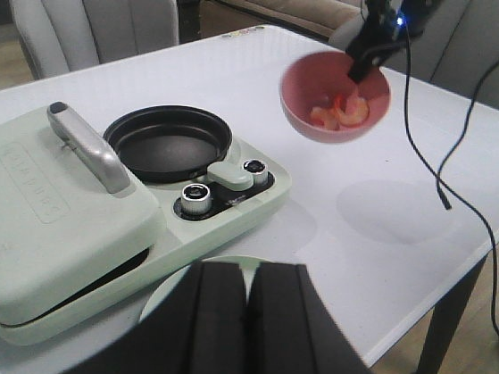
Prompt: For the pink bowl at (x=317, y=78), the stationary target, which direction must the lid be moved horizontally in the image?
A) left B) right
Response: B

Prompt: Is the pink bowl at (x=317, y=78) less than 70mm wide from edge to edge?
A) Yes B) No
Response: B

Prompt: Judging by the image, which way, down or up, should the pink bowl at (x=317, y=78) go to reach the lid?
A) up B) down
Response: B

